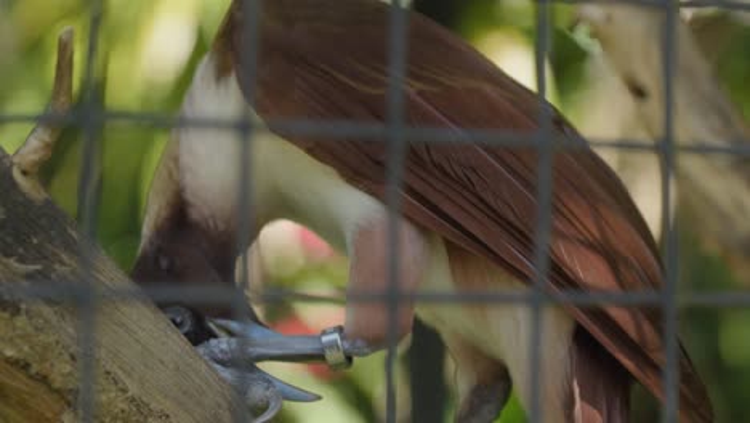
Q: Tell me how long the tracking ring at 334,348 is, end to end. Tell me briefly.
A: Roughly 0.012 meters at its longest.
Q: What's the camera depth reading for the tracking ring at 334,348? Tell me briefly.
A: 0.648 meters or so.
